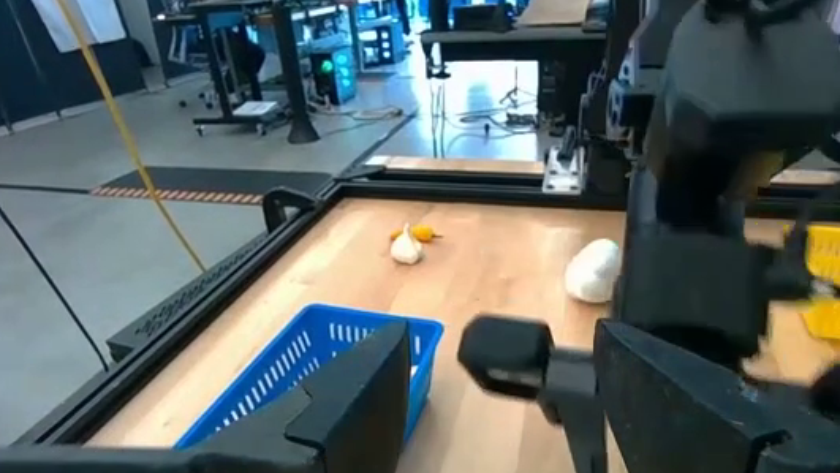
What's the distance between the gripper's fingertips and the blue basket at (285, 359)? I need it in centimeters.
29.3
